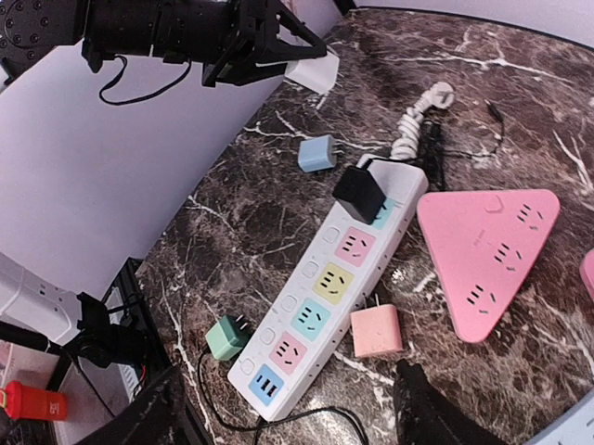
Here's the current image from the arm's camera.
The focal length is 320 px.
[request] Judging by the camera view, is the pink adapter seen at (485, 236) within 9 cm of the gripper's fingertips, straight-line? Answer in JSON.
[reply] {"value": false}
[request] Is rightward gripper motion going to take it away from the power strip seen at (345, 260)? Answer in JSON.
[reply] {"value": false}
